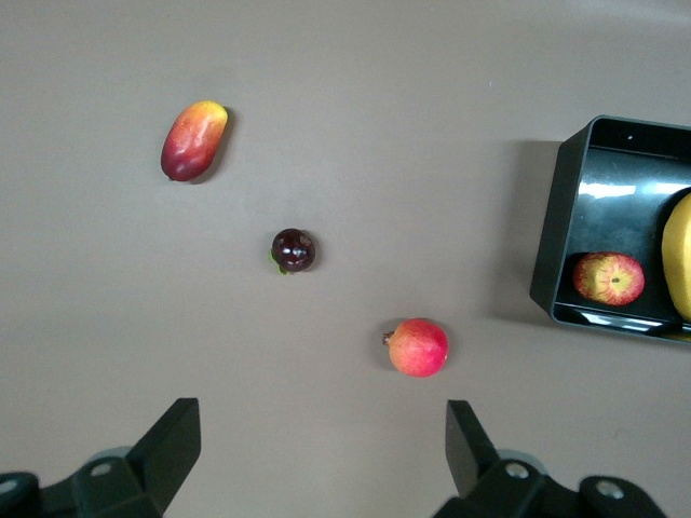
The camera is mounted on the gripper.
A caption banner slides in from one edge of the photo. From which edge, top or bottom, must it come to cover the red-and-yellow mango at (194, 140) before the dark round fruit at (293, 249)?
Top
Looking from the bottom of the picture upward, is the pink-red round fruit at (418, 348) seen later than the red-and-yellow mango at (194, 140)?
No
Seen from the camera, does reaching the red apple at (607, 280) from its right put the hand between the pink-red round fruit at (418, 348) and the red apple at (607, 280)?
No
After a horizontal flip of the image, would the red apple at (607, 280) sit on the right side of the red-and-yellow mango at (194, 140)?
No
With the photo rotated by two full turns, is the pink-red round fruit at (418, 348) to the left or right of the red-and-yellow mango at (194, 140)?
Right
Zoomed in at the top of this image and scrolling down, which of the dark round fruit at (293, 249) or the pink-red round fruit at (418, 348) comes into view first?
The dark round fruit
